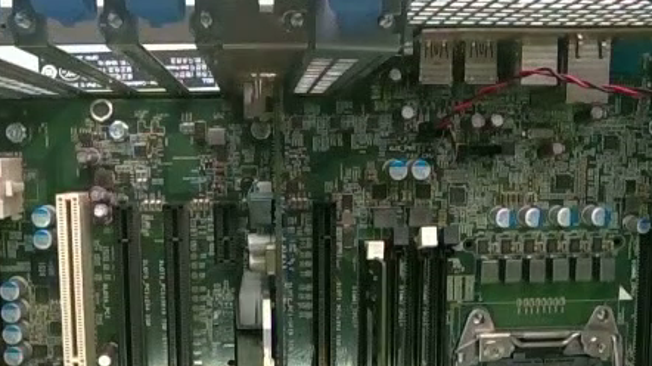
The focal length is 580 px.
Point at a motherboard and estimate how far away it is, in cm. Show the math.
Location: (390, 245)
Edge pixels: (2, 262), (643, 268)
Size in pixels = √((643 - 2)² + (268 - 262)²) = 641 px
Physical size ≈ 27.6 cm
Distance = focal length · physical size / size in pixels = 580 · 27.6 / 641 = 25.0 cm
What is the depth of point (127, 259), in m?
0.243
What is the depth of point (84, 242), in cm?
23.5
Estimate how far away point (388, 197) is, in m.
0.245
